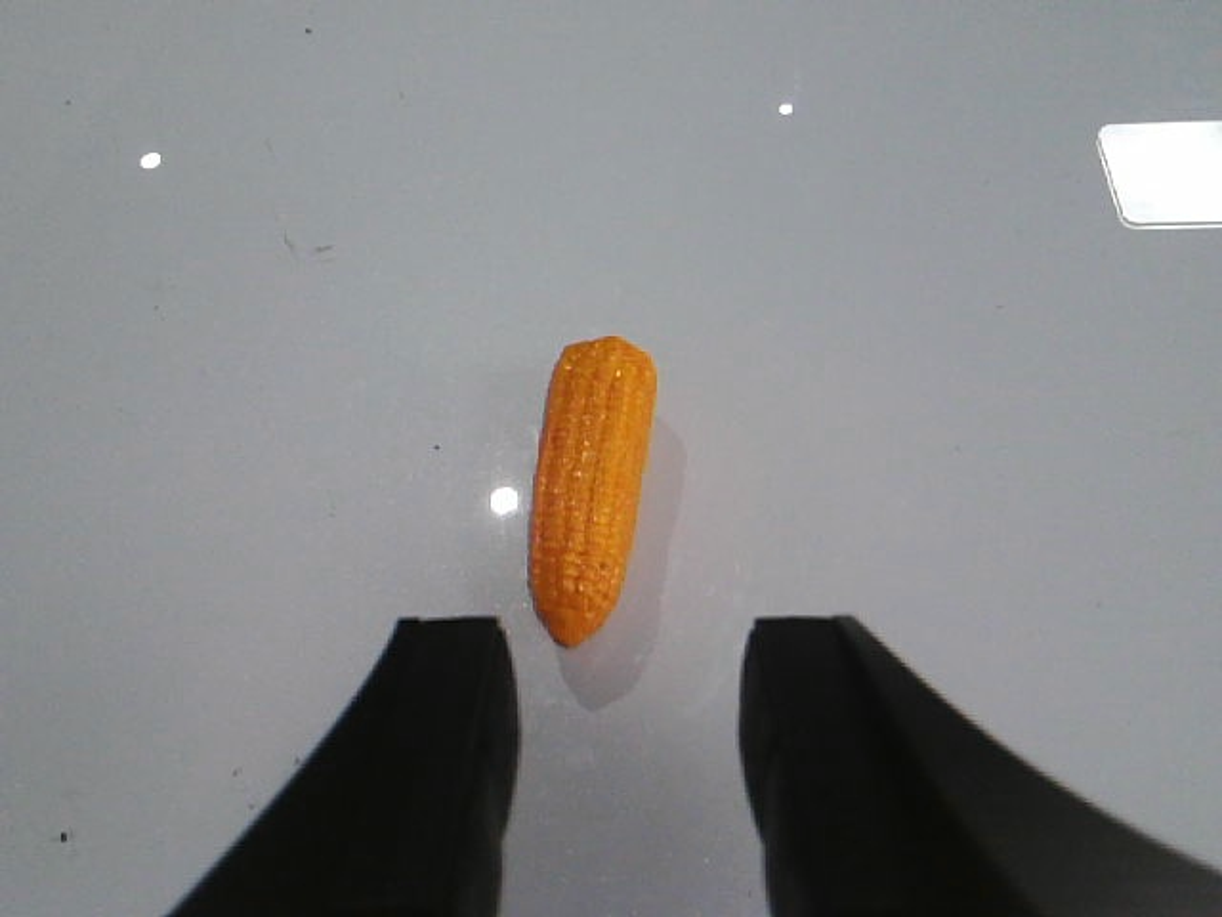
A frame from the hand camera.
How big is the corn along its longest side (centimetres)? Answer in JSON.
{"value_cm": 13.2}
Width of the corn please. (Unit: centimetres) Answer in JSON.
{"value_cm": 4.2}
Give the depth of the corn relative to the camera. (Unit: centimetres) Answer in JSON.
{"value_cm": 39.1}
